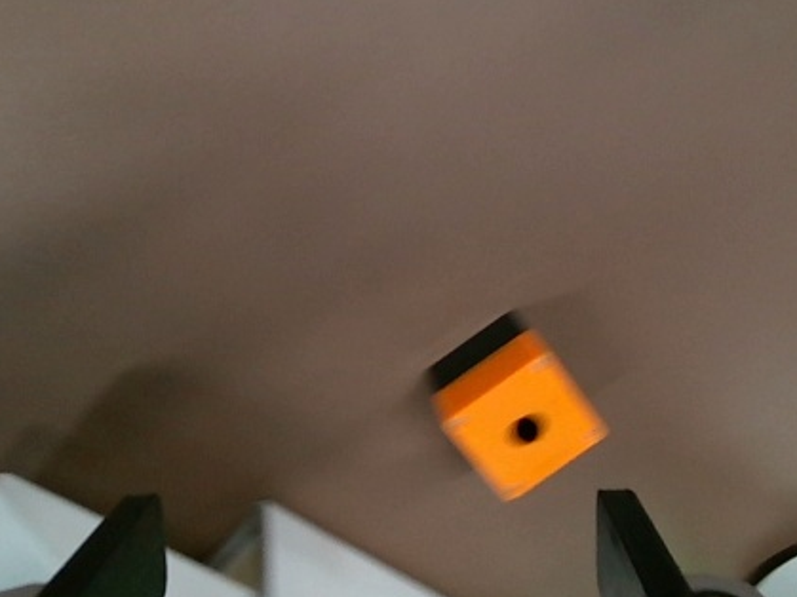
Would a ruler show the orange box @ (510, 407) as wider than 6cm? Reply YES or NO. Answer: YES
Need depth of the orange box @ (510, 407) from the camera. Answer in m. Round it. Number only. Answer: 0.44
